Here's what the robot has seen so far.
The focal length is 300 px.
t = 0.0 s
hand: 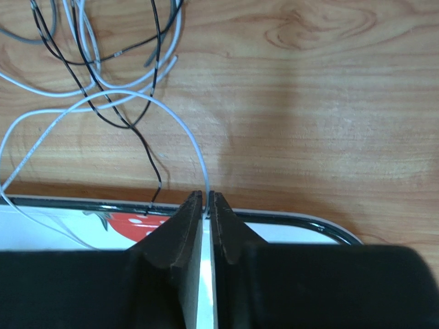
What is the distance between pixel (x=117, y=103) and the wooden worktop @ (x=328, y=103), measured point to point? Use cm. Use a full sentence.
distance from pixel (x=117, y=103) to the wooden worktop @ (x=328, y=103) is roughly 11.2 centimetres

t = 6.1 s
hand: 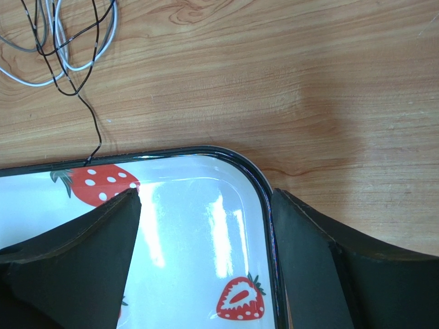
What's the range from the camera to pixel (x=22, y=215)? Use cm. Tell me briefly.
In camera coordinates, pixel (x=22, y=215) has a depth of 26.1 centimetres.

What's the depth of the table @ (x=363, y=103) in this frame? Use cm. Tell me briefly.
From the lens, the table @ (x=363, y=103) is about 16.7 centimetres away.

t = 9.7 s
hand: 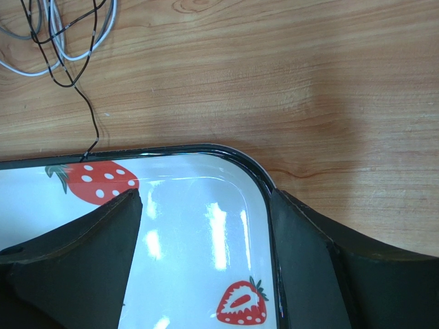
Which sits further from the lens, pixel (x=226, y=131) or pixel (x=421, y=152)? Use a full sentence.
Between pixel (x=421, y=152) and pixel (x=226, y=131), the object deeper in the scene is pixel (x=226, y=131).

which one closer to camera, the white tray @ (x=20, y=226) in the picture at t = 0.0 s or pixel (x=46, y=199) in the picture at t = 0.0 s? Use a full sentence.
Of the white tray @ (x=20, y=226) in the picture at t = 0.0 s and pixel (x=46, y=199) in the picture at t = 0.0 s, the one in front from the camera's view is pixel (x=46, y=199) in the picture at t = 0.0 s.

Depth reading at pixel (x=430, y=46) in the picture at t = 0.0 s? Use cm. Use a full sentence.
The depth of pixel (x=430, y=46) in the picture at t = 0.0 s is 12.7 centimetres.

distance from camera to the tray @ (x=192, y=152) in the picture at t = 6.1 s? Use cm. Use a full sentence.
The camera is separated from the tray @ (x=192, y=152) in the picture at t = 6.1 s by 18.4 centimetres.

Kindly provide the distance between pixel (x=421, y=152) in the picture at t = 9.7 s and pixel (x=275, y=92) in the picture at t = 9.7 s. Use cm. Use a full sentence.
The segment joining pixel (x=421, y=152) in the picture at t = 9.7 s and pixel (x=275, y=92) in the picture at t = 9.7 s has a length of 8.1 centimetres.

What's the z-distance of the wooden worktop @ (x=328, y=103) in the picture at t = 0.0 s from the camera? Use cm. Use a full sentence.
The wooden worktop @ (x=328, y=103) in the picture at t = 0.0 s lies at roughly 14.4 centimetres from the camera.

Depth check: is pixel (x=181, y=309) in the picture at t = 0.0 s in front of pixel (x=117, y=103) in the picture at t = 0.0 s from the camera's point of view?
Yep.

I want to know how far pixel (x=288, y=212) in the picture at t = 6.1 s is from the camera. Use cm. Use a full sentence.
From the lens, pixel (x=288, y=212) in the picture at t = 6.1 s is about 11.5 centimetres away.

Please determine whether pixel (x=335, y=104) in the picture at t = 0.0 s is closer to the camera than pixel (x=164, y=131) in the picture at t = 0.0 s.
Yep.

